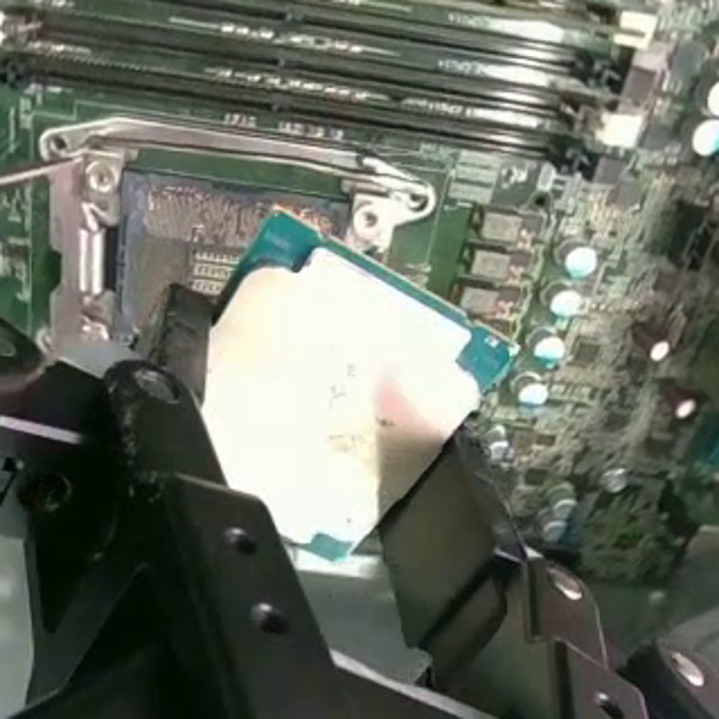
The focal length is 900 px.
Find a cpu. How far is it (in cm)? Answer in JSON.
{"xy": [330, 420], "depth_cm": 14.7}
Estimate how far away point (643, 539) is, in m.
0.297
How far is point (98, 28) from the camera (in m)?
0.213
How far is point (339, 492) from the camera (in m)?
0.152
